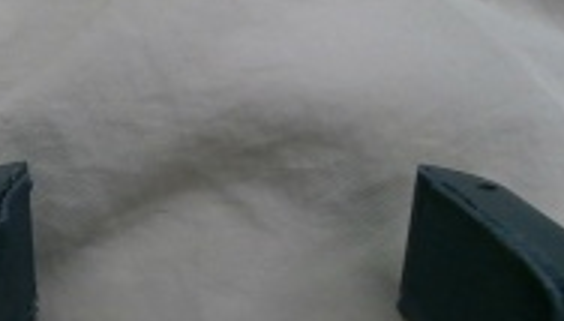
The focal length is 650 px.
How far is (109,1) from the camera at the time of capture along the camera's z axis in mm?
134

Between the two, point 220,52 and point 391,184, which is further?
point 220,52

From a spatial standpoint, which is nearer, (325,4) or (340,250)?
(340,250)

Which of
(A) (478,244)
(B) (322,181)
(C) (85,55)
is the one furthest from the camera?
(C) (85,55)

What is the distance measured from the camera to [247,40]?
132 mm

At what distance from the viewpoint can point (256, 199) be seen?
3.96 inches

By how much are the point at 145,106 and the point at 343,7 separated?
2.25 inches

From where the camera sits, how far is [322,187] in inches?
4.05

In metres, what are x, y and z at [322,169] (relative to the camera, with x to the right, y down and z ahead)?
(0.006, 0.001, 0.104)

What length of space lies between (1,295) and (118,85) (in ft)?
0.178

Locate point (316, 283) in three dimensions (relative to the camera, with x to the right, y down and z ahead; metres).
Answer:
(0.004, 0.018, 0.095)

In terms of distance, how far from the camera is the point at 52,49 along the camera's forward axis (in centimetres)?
12.5

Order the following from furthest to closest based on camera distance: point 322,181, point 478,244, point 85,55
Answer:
1. point 85,55
2. point 322,181
3. point 478,244

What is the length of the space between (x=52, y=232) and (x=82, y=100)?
22mm

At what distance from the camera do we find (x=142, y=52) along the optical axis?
0.415 ft

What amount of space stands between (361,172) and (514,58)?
2.14 inches

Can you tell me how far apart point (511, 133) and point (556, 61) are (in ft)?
0.086

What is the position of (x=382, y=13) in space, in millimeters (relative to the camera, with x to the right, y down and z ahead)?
(20, -31, 144)

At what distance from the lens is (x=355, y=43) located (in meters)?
0.137

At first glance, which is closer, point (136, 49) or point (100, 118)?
point (100, 118)

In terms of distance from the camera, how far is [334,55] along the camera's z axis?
0.438 ft

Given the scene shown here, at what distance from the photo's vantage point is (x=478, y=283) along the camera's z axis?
8.2 cm
